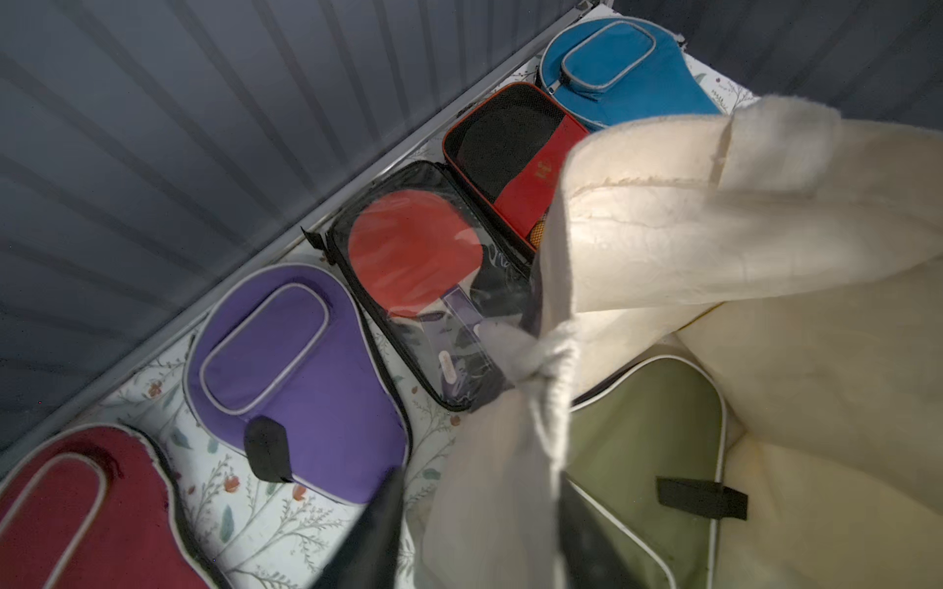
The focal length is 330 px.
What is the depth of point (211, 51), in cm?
28.1
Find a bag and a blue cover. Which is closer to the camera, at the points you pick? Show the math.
Bag: pixel (290, 389), depth ≈ 36.2 cm
Blue cover: pixel (614, 70), depth ≈ 45.3 cm
Compare the depths: 36.2 < 45.3
Answer: bag
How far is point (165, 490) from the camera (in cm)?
31.5
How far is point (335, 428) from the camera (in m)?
0.351
